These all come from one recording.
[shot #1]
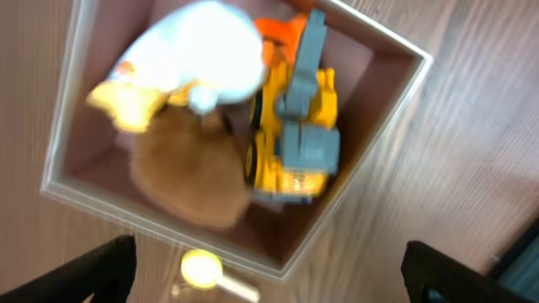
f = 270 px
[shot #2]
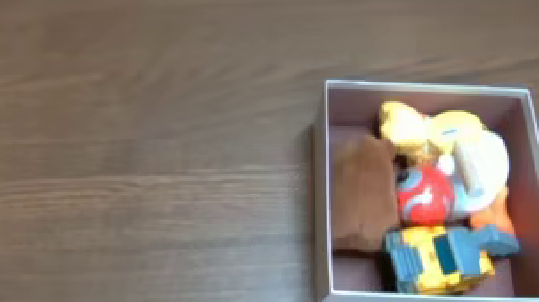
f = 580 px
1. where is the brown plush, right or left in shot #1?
Left.
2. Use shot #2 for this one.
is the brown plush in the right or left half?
Right.
